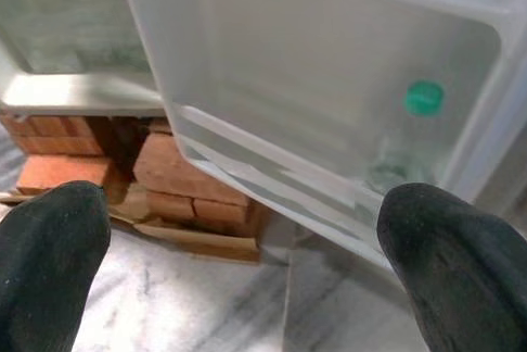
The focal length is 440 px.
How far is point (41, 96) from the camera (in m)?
0.837
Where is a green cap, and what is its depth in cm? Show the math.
Pixel: (422, 101)
Opposite edges: (405, 98), (442, 98)
Apparent size = 442 - 405 = 37 px
Physical size ~ 3.1 cm
Depth = focal length * physical size / apparent size = 440 * 3.1 / 37 = 36.9 cm
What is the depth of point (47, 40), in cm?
79.9
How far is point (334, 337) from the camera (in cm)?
74.3
